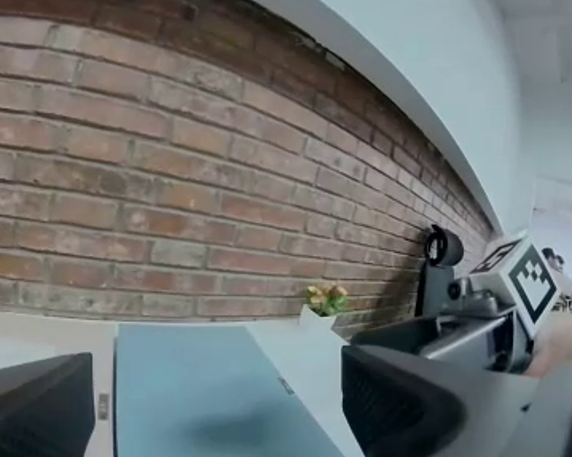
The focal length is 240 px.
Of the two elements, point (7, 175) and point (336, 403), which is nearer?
point (7, 175)

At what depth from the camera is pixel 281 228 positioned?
1.895ft

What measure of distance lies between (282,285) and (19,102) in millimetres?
682

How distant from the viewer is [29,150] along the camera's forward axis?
0.234m

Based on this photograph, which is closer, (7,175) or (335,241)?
(7,175)

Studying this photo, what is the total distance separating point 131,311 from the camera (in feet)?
1.307

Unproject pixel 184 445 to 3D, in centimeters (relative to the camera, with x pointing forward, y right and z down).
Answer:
(17.4, -8.7, 21.9)

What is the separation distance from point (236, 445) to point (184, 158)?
0.439 metres

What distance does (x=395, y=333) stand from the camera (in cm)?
25.3

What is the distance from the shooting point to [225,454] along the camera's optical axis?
0.601 ft

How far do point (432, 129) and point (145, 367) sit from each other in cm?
98.6

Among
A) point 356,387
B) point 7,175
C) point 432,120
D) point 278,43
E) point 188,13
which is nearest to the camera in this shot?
point 356,387

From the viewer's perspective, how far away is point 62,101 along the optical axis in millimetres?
252

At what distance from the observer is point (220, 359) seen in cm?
33.0

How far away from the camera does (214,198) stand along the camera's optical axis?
0.457m

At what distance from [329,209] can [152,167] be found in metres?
0.455

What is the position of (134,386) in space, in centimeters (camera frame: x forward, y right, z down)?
(21.4, -16.8, 19.1)

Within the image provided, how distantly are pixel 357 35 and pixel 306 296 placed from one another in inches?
24.35

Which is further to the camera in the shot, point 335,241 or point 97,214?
point 335,241

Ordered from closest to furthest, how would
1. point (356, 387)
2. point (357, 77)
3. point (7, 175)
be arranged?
point (356, 387)
point (7, 175)
point (357, 77)

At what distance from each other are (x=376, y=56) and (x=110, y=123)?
1.825ft

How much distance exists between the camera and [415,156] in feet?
2.924

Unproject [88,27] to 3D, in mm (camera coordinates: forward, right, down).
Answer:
(243, -299, -349)
